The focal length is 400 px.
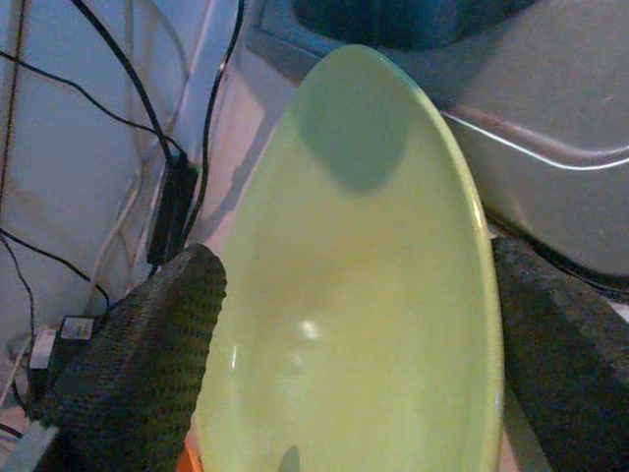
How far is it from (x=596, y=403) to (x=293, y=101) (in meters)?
0.171

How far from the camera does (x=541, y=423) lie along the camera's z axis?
0.071 meters

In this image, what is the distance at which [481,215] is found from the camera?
82 millimetres

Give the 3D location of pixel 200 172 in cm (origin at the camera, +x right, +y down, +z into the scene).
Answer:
(-13.4, -7.5, 46.1)

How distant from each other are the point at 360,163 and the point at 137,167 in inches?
16.43

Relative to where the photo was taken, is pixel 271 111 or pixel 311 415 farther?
pixel 271 111

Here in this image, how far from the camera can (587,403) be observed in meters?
0.061

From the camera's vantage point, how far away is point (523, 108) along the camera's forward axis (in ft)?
0.360

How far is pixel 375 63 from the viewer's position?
117 millimetres

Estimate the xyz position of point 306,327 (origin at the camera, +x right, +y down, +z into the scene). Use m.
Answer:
(-0.005, 0.040, 0.174)

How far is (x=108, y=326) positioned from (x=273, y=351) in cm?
12.6

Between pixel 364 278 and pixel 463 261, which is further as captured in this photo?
pixel 364 278

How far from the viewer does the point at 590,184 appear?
0.090 metres

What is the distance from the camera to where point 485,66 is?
126 mm

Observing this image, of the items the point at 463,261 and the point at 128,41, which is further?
the point at 128,41

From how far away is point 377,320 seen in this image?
5.12 inches

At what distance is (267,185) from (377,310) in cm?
11.2

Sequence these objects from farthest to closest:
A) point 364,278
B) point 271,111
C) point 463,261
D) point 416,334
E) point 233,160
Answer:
point 233,160 → point 271,111 → point 364,278 → point 416,334 → point 463,261

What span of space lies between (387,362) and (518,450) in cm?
4.5

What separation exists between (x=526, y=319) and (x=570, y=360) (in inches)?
0.45

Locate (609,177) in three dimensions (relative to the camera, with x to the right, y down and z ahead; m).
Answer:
(0.065, -0.013, 0.087)

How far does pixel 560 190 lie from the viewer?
9.5 centimetres

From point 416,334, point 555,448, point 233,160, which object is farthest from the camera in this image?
point 233,160
